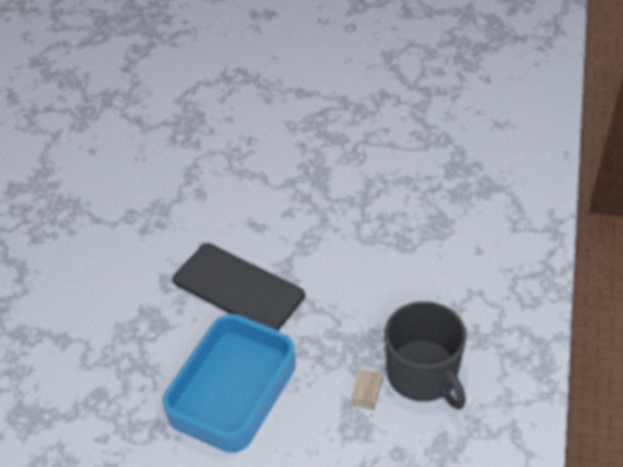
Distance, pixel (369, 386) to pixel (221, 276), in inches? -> 9.3
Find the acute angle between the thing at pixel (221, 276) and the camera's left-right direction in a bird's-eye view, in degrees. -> 33
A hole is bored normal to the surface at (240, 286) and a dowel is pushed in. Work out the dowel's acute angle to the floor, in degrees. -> 90
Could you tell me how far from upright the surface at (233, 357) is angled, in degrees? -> 90
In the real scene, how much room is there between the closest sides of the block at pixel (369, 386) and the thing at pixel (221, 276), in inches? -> 4.3
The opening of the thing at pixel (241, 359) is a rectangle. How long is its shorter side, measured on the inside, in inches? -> 3.5
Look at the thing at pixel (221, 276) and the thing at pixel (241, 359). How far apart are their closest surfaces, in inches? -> 0.4
